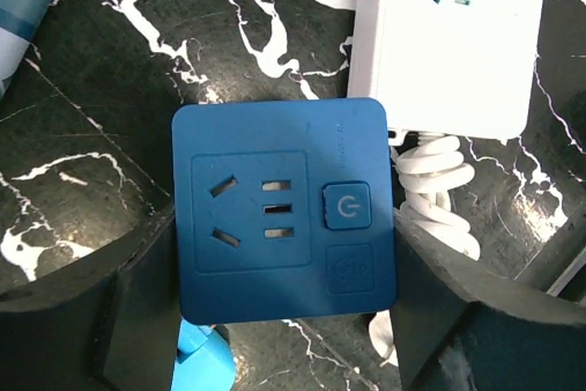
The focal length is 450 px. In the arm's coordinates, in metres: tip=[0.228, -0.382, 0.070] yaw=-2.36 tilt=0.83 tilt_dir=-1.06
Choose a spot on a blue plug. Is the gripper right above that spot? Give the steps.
Blue plug: pixel (283, 184)
Going straight down, the gripper lands at: (290, 217)
Gap right in the picture ≈ -0.009 m
Gap up in the picture ≈ 0.015 m
Picture right, in the arm's axes = (cos(yaw), sin(yaw)) = (cos(-2.36), sin(-2.36)) = (-0.710, -0.704)
Picture up, in the arm's axes = (-sin(yaw), cos(yaw)) = (0.704, -0.710)
Move = gap right * picture right + gap up * picture up = -0.009 * (-0.710, -0.704) + 0.015 * (0.704, -0.710) = (0.017, -0.004) m
Target = tip + move = (0.228, -0.382) + (0.017, -0.004) = (0.245, -0.386) m
Distance to move = sqrt(0.017^2 + (-0.004)^2) = 0.017 m
Lined up (within 0.02 m)? 0.017 < 0.02, so yes
